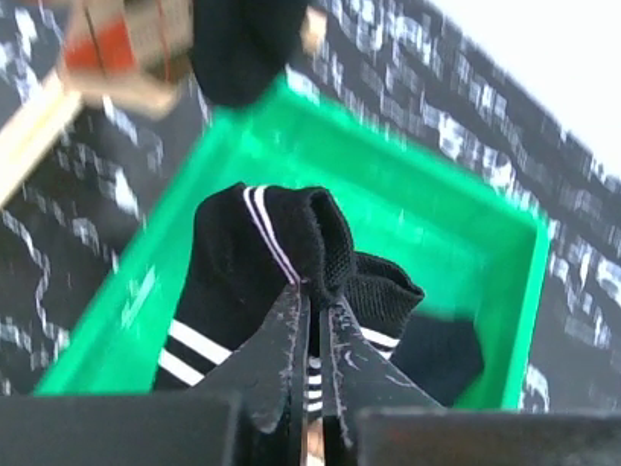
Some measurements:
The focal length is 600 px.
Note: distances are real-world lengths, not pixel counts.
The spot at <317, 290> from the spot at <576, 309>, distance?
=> ~41 centimetres.
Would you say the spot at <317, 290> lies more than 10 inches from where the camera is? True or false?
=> False.
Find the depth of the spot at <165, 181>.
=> ~43 centimetres.
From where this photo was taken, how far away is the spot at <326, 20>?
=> ~56 centimetres.
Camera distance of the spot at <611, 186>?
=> ~56 centimetres.
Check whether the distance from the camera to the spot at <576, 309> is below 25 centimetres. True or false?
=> False.
